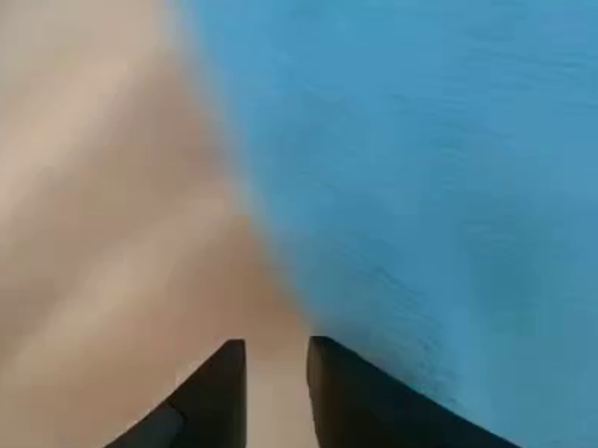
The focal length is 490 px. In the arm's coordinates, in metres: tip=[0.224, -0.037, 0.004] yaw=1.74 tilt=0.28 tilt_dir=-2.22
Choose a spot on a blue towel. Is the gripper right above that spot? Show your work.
Blue towel: at (468, 133)
Going straight down, the gripper lands at: (280, 341)
Error right in the picture: about 0.041 m
Error up in the picture: about 0.050 m
Picture right, in the arm's axes = (cos(yaw), sin(yaw)) = (cos(1.74), sin(1.74)) = (-0.168, 0.986)
Picture up, in the arm's axes = (-sin(yaw), cos(yaw)) = (-0.986, -0.168)
Move = error right * picture right + error up * picture up = 0.041 * (-0.168, 0.986) + 0.050 * (-0.986, -0.168) = (-0.056, 0.032) m
Goal = tip + move = (0.224, -0.037) + (-0.056, 0.032) = (0.168, -0.005) m
Distance to move = sqrt((-0.056)^2 + 0.032^2) = 0.064 m
Lined up (within 0.02 m)? 0.064 >= 0.02, so no
